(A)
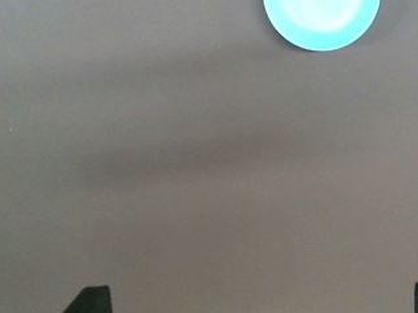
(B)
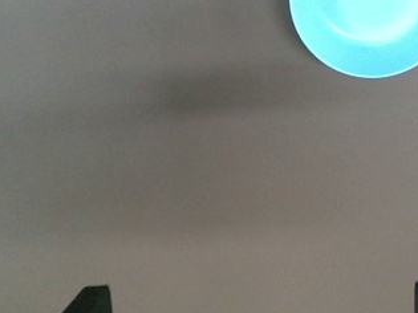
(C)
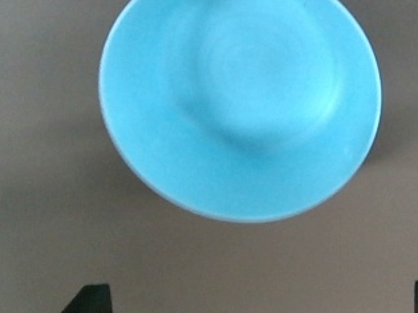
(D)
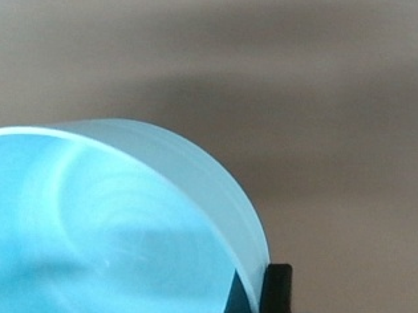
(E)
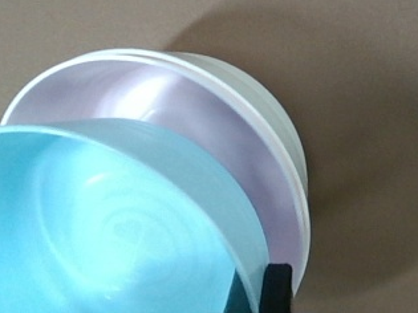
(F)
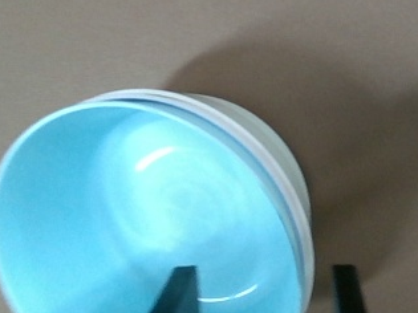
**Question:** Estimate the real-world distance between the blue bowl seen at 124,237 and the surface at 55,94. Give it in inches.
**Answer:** about 2.9 inches

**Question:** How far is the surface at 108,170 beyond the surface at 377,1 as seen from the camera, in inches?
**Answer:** about 1.5 inches

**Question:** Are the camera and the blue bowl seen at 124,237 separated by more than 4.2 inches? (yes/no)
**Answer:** yes

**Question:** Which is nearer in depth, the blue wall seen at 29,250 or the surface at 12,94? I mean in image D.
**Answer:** the blue wall seen at 29,250

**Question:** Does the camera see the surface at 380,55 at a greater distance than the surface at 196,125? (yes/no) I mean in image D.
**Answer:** no

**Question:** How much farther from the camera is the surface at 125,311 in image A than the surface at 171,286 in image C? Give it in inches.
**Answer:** 15.2 inches

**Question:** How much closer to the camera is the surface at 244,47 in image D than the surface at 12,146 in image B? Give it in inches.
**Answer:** 8.6 inches

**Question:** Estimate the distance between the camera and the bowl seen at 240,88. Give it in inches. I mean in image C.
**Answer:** about 10.3 inches

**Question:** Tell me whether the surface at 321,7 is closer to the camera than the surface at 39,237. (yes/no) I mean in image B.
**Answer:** yes

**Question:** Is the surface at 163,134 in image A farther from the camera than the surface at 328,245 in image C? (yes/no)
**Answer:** yes

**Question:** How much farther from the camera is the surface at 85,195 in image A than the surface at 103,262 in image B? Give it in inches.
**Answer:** 4.4 inches

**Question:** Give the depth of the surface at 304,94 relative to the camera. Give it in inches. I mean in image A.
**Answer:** about 22.7 inches

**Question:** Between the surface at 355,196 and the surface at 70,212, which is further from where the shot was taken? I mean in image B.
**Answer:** the surface at 70,212

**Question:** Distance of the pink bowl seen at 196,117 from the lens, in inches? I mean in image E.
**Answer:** about 8.3 inches

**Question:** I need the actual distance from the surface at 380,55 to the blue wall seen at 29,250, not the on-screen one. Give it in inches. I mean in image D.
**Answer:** about 7.8 inches

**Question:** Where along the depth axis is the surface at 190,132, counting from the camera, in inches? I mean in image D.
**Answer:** about 12.9 inches

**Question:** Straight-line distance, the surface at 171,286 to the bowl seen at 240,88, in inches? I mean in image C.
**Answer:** about 5.4 inches

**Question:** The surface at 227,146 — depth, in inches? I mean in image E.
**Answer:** about 8.2 inches

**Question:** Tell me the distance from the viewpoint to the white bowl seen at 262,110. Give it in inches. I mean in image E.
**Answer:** about 7.5 inches

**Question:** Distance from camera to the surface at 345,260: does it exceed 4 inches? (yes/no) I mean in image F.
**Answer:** yes

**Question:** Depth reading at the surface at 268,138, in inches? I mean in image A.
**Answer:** about 23.7 inches

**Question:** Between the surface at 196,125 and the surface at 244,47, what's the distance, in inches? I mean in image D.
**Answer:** about 2.3 inches

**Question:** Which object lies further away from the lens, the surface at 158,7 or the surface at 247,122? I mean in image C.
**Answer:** the surface at 247,122

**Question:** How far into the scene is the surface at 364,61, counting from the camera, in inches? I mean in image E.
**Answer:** about 7.4 inches

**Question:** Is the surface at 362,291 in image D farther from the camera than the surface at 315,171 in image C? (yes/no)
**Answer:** yes

